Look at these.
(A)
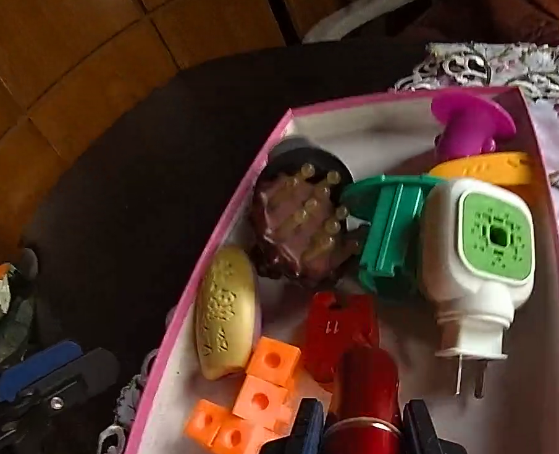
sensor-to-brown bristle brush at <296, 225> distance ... 17.6 cm
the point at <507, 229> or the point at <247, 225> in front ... the point at <507, 229>
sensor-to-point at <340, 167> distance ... 20.5 cm
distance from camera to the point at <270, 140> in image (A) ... 29.3 cm
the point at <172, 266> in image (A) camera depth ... 29.2 cm
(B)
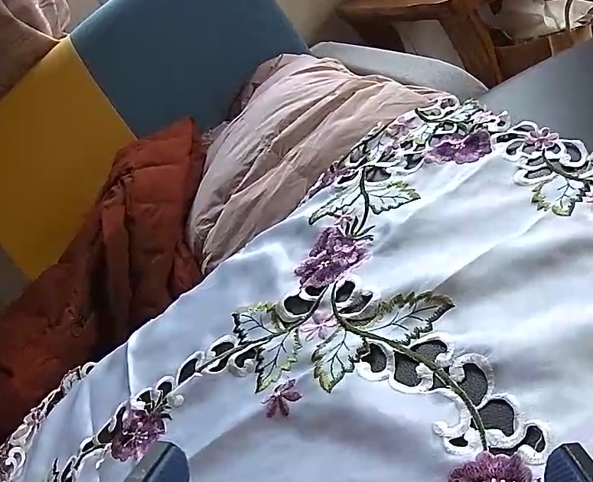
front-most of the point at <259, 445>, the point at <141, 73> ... the point at <259, 445>
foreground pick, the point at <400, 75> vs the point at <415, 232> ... the point at <415, 232>
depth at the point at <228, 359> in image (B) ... 34.3 cm
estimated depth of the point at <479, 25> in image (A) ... 55.1 cm
